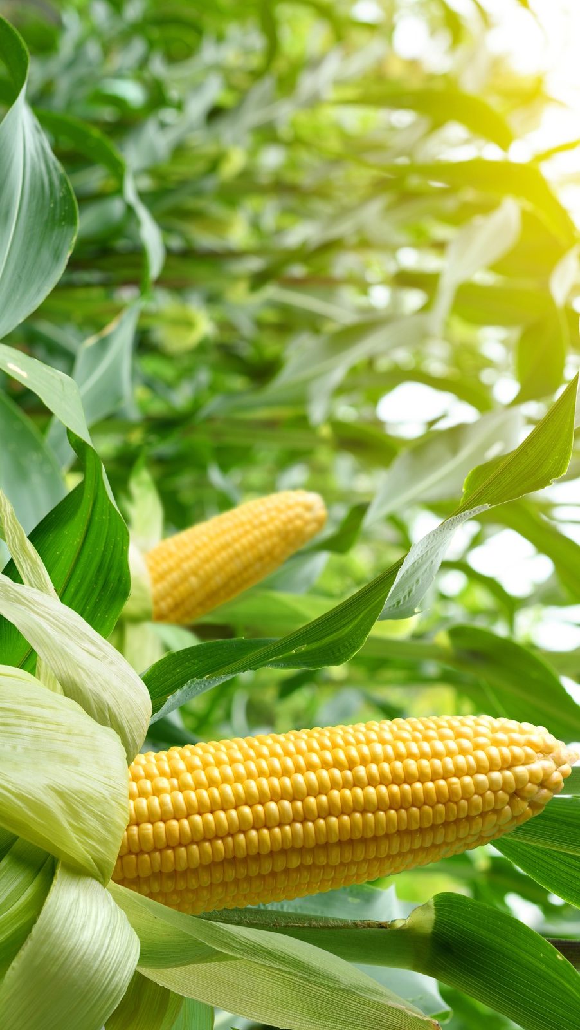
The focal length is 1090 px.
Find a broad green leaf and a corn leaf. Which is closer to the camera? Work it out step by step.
Broad green leaf: pixel (312, 636), depth ≈ 43.3 cm
Corn leaf: pixel (120, 173), depth ≈ 69.8 cm
Comparison: 43.3 < 69.8
Answer: broad green leaf
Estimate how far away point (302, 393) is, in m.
0.956
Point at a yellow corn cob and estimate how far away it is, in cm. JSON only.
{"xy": [326, 806], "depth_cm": 41.5}
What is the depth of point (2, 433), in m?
0.563
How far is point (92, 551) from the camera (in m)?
0.464
